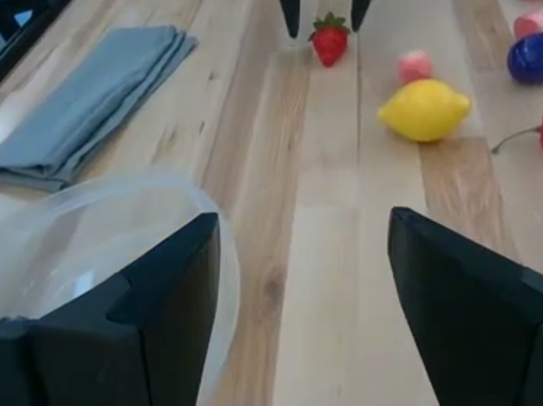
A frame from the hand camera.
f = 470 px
The vertical direction in the image that takes the gripper toward the container at pixel [51, 252] is down.
With respect to the fingertips, the container at pixel [51, 252] shows up on the left side of the frame.
Looking at the image, the container at pixel [51, 252] is positioned relative to the red strawberry at pixel [329, 37] in this vertical direction: down.
On the horizontal axis of the image, the gripper is positioned relative to the red strawberry at pixel [329, 37] on the left.
